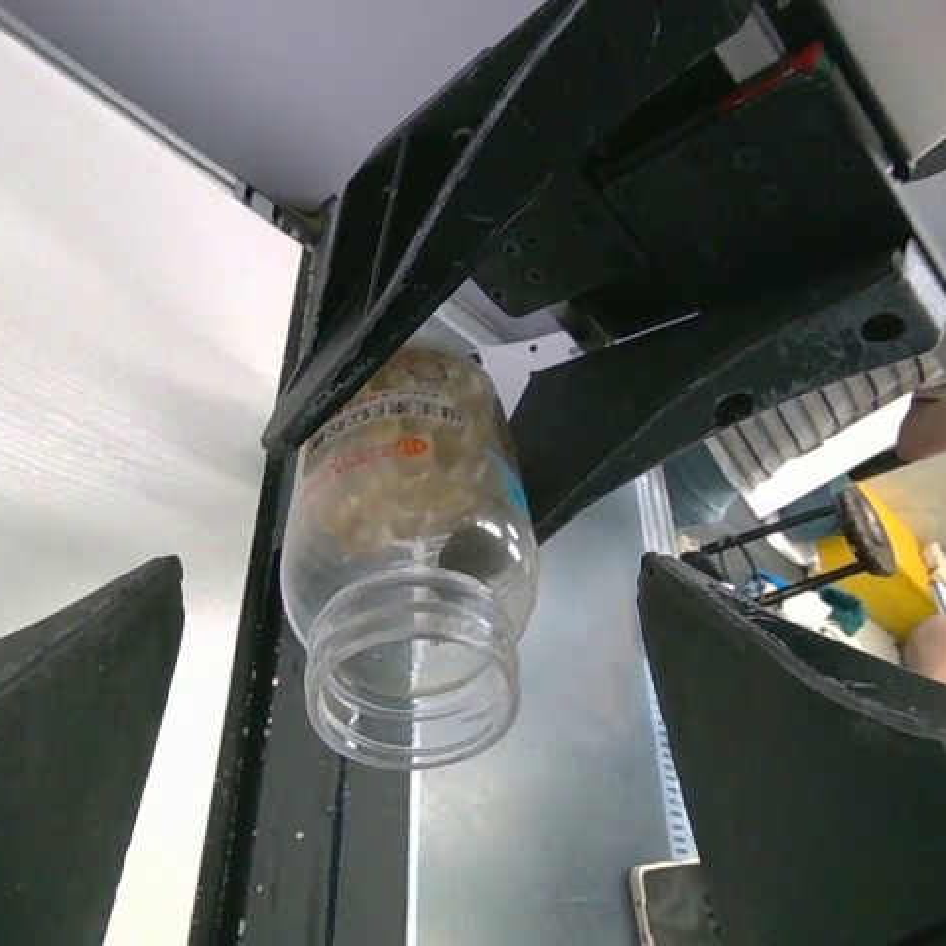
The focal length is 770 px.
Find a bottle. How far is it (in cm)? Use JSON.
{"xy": [406, 576], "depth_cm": 13.3}
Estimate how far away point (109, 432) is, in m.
0.47
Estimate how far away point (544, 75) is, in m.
0.14
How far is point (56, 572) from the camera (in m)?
0.41
